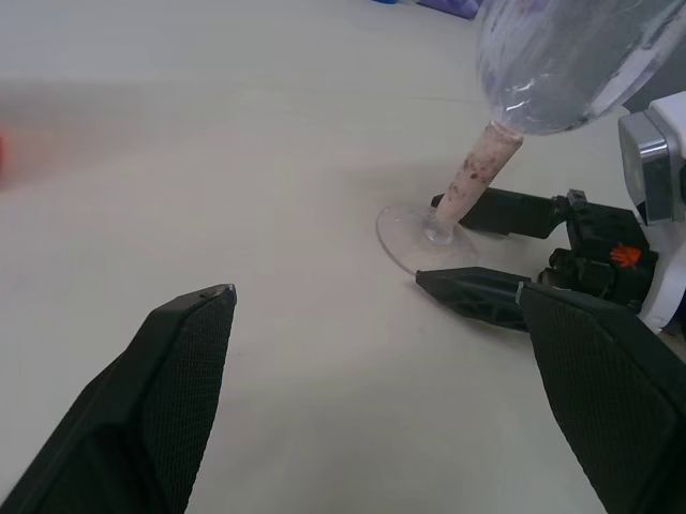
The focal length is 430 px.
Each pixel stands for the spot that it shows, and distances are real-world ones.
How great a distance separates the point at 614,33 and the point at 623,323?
0.12 m

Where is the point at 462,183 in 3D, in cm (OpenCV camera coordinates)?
(6.0, -3.8, 21.3)

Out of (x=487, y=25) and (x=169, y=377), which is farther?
(x=487, y=25)

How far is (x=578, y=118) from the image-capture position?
0.16 meters

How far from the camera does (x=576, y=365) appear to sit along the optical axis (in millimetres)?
78

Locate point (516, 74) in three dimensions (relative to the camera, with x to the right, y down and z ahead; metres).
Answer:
(0.067, -0.072, 0.164)

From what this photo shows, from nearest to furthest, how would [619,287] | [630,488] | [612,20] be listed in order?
[630,488] < [612,20] < [619,287]

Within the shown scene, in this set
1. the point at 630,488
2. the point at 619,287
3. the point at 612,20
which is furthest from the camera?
the point at 619,287

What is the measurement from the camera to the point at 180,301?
85 mm

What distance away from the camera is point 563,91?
0.16m

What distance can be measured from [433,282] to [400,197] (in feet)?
0.27

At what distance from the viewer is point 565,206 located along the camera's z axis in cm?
24.7

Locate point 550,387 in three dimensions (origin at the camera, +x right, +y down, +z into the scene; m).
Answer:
(0.043, 0.027, 0.087)

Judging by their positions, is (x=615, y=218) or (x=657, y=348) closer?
(x=657, y=348)

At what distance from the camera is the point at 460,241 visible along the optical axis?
10.22 inches

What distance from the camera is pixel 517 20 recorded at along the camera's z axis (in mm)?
155

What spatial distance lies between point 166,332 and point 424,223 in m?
0.21

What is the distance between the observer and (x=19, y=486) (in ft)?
0.18

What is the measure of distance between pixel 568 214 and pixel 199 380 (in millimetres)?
230

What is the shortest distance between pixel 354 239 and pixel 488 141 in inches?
3.29

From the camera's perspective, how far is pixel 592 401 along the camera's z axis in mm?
73

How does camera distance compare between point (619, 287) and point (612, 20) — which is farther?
point (619, 287)

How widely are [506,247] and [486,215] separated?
0.090ft
